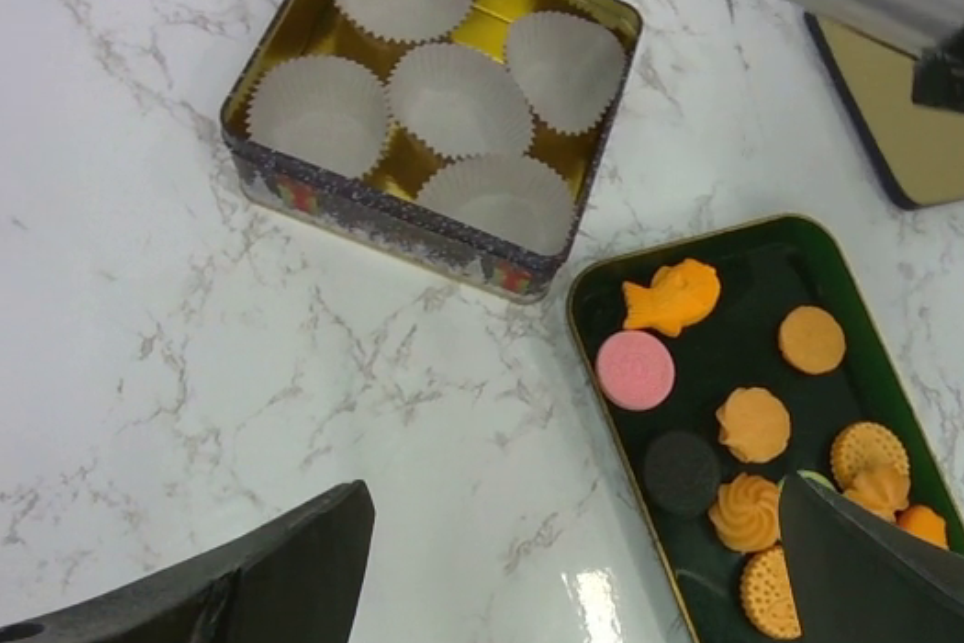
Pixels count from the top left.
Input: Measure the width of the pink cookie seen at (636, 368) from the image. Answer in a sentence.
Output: It's about 44 mm across.
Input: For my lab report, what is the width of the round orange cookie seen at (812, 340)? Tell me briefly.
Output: Maybe 43 mm.
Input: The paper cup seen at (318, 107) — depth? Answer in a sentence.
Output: I'd say 366 mm.
